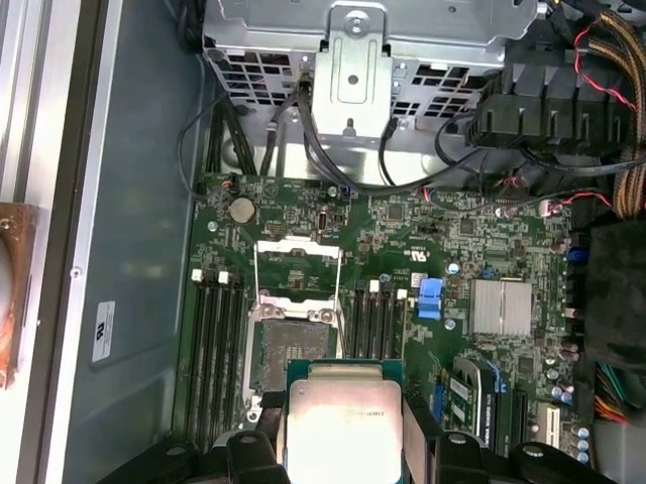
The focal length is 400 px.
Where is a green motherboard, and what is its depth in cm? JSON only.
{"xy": [308, 269], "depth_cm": 32.0}
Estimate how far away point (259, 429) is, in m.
0.120
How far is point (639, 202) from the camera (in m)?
0.256
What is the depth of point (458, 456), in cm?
10.1
